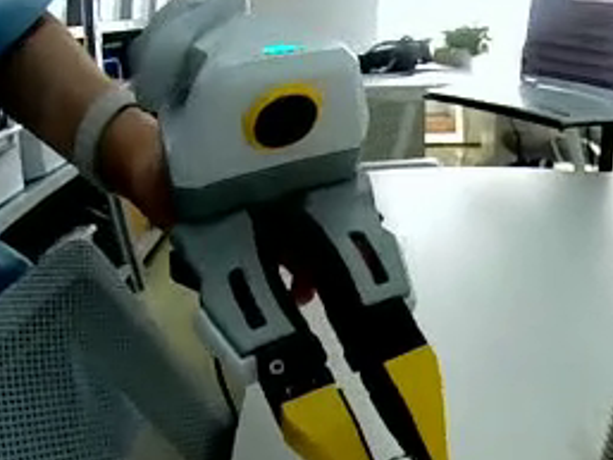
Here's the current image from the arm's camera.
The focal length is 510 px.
Find the depth of point <199, 132>.
A. 712 millimeters
B. 271 millimeters
C. 439 millimeters
D. 167 millimeters
Answer: D. 167 millimeters
What's the camera depth reading for point <144, 306>?
A. 306 millimeters
B. 1153 millimeters
C. 594 millimeters
Answer: A. 306 millimeters
Give me the depth of point <382, 411>.
A. 174 millimeters
B. 345 millimeters
Answer: A. 174 millimeters
Estimate the camera's range to point <463, 94>.
A. 237 millimeters
B. 464 millimeters
C. 908 millimeters
D. 121 millimeters
Answer: C. 908 millimeters
What depth does the camera see point <492, 194> at?
A. 376 millimeters
B. 659 millimeters
Answer: B. 659 millimeters
How much distance separates the camera from point <280, 311>?
A. 274 millimeters
B. 180 millimeters
Answer: B. 180 millimeters
Tell me the distance from the viewpoint to point <401, 17>.
A. 4142 millimeters
B. 18713 millimeters
C. 1948 millimeters
D. 8803 millimeters
Answer: A. 4142 millimeters
